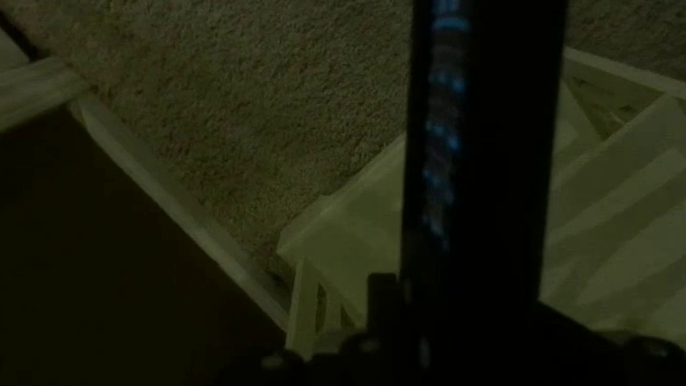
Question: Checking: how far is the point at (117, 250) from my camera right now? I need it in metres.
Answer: Approximately 0.679 m.

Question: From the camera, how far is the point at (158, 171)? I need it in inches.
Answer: Approximately 33.6 in.

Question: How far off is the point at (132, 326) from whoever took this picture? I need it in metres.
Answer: Approximately 0.607 m.

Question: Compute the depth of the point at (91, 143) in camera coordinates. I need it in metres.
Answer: Approximately 0.802 m.

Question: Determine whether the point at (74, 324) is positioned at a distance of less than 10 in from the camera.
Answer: No.

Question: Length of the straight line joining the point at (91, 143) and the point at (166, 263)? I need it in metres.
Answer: Approximately 0.184 m.

